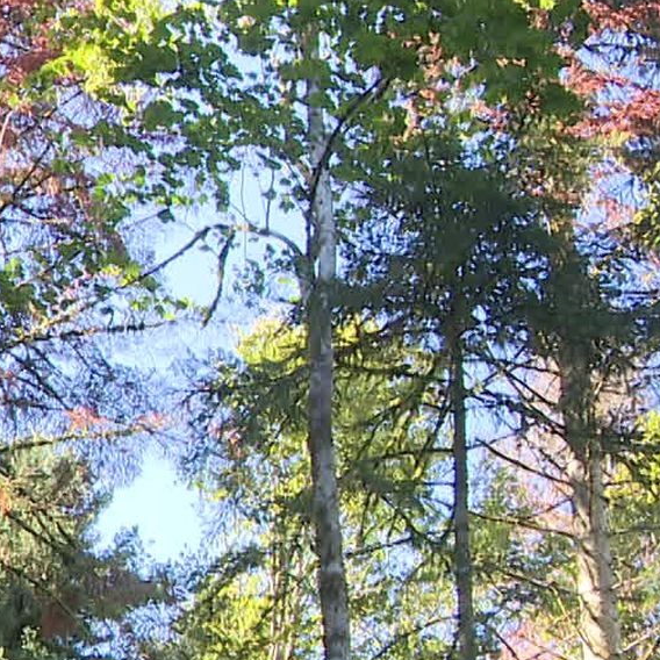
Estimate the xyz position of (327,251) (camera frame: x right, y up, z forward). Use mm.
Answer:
(-17, 461, 7380)

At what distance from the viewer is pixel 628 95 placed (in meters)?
10.5

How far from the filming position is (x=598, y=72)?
10.5 m

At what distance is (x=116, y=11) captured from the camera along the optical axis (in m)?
7.64

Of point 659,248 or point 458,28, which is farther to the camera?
point 659,248

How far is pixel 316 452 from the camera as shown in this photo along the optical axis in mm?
6610

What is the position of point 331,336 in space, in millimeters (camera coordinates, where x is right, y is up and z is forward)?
(10, -37, 7380)

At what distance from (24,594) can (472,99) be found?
739 centimetres

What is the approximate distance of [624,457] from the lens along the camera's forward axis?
902 centimetres

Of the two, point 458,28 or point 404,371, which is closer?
point 458,28

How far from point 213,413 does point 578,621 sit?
3.36m

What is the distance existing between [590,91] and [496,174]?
269 cm

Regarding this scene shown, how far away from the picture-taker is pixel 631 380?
363 inches

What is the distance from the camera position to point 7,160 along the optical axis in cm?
913

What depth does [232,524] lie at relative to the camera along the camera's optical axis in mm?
8130

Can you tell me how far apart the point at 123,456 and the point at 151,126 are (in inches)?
109

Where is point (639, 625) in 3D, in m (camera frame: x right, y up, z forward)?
(3.12, -2.98, 12.73)

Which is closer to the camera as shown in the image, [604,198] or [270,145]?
[270,145]

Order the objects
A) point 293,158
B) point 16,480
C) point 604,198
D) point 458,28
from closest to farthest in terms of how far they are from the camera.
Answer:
point 458,28 → point 293,158 → point 16,480 → point 604,198

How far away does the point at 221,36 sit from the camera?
282 inches

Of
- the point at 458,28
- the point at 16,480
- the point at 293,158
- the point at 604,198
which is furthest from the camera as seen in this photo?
the point at 604,198

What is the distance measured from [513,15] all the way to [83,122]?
4.47m

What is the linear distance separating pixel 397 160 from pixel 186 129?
5.82 feet
